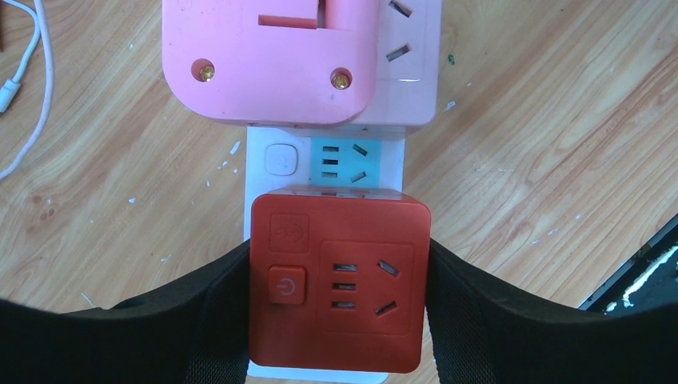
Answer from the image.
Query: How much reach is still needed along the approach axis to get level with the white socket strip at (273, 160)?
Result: 3.8 cm
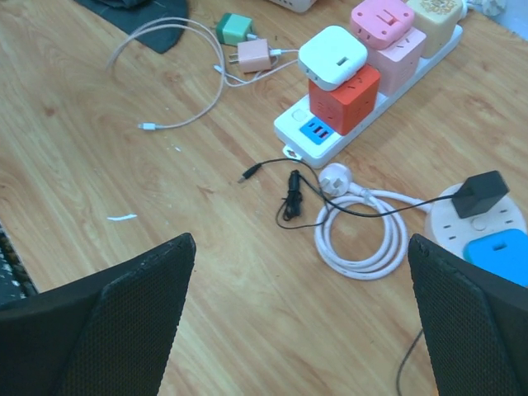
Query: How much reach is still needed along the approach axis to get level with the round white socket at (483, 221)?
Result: 14.1 cm
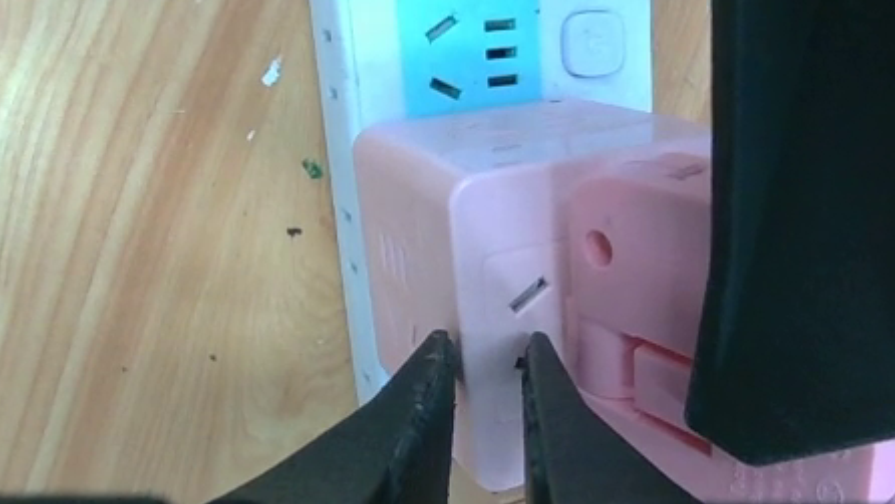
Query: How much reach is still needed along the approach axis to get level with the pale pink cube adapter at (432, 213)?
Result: 1.7 cm
